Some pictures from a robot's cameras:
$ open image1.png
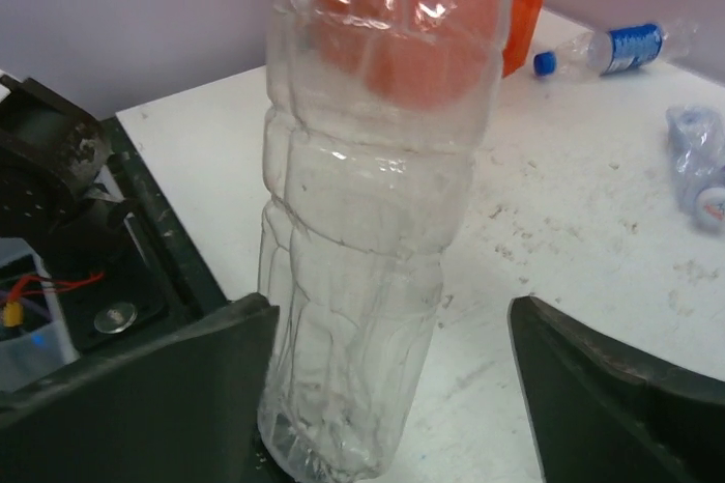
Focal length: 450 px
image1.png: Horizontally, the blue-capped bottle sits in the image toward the right.
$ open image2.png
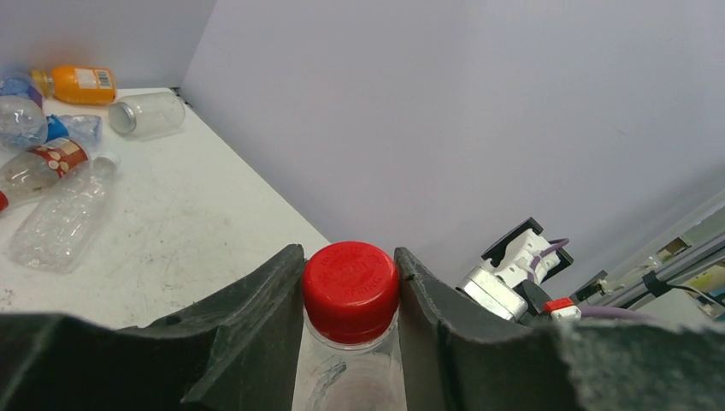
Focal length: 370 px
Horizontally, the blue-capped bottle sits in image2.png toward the left.
